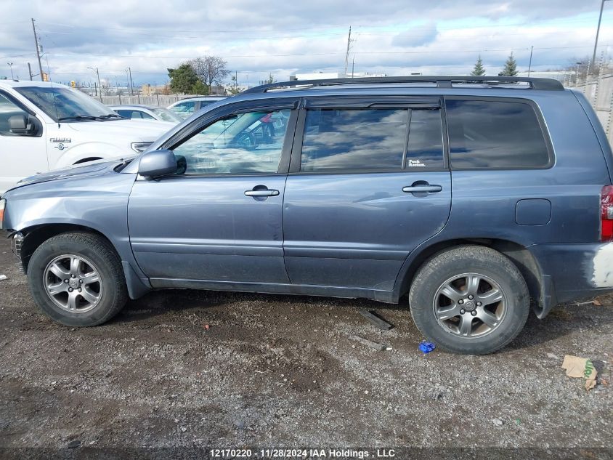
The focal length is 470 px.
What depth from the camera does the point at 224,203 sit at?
352cm

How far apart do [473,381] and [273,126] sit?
2.31m

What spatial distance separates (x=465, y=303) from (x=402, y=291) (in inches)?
18.2

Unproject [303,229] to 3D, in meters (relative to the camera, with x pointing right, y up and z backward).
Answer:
(-0.02, 0.01, -3.44)

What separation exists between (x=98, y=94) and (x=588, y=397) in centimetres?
5421

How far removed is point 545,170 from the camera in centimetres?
317

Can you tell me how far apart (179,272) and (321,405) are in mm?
1607

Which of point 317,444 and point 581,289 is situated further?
point 581,289

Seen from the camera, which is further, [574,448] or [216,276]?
[216,276]

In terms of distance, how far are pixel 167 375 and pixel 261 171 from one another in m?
1.60

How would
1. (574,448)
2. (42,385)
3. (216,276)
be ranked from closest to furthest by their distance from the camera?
(574,448) < (42,385) < (216,276)

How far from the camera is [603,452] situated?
2517 millimetres

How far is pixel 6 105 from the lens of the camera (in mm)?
6540

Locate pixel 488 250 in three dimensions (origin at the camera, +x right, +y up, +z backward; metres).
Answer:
(1.28, -0.14, -3.33)

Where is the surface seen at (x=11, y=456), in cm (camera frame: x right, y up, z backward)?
(-158, -121, -253)

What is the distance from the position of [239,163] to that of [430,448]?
2.31m

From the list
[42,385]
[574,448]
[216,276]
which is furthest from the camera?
[216,276]

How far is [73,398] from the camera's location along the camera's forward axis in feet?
9.94

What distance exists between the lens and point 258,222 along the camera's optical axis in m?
3.50

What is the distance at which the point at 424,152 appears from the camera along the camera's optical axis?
335 cm

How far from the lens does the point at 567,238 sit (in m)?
3.15

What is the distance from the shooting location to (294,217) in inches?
135
